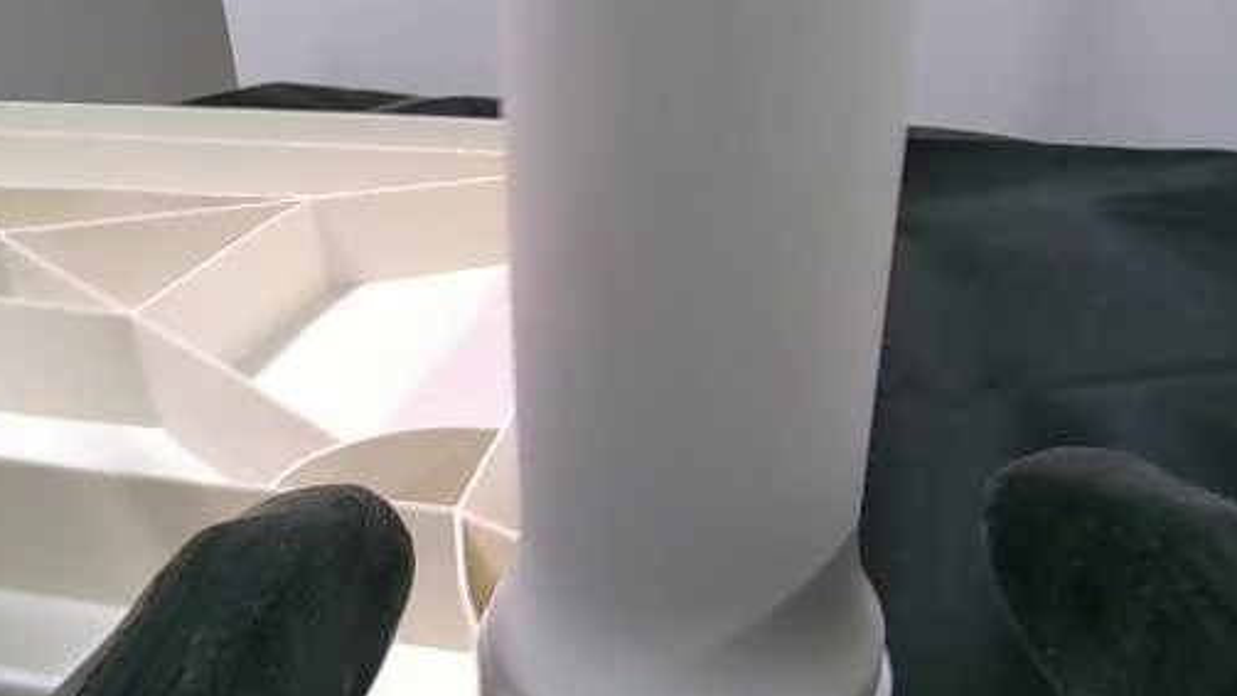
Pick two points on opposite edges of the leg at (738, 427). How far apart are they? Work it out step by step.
True size ≈ 3.3 cm
Opposite edges: (515, 420), (869, 432)
Size in pixels = √((869 − 515)² + (432 − 420)²) = 354 px
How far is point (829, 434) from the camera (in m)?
0.090
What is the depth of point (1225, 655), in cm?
6.6
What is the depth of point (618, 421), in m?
0.085
